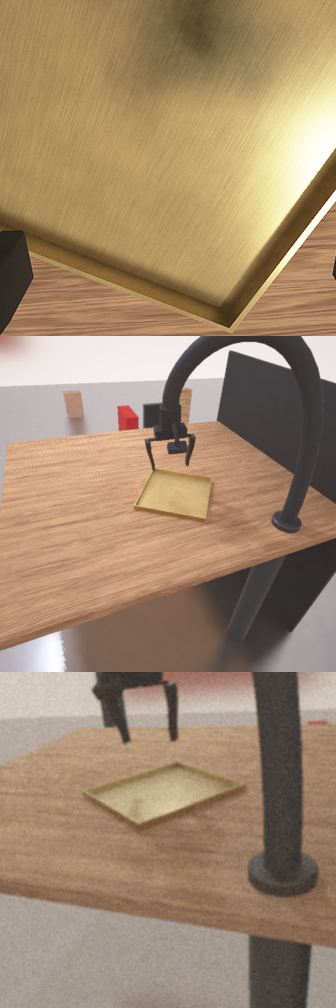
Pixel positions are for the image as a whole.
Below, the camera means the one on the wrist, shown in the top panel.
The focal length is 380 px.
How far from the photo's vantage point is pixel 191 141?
22.5 cm

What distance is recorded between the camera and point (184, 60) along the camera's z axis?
0.669 feet

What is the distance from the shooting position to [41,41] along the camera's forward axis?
20.7 cm

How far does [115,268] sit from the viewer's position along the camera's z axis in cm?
27.8

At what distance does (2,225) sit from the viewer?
269 millimetres

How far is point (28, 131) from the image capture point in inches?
9.18

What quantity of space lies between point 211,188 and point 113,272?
0.324ft

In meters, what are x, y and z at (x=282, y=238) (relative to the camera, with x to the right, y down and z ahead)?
(0.076, 0.047, 0.251)

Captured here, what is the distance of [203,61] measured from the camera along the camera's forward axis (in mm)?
203

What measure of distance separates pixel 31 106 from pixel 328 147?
17.6 centimetres

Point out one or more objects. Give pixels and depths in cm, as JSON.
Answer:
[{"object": "tray", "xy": [169, 130], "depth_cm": 22.4}]

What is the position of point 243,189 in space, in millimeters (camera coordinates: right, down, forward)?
(48, 13, 237)

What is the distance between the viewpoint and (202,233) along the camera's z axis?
25.5 centimetres

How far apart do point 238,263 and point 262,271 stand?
0.017 m

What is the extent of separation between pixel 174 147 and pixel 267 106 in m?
0.059
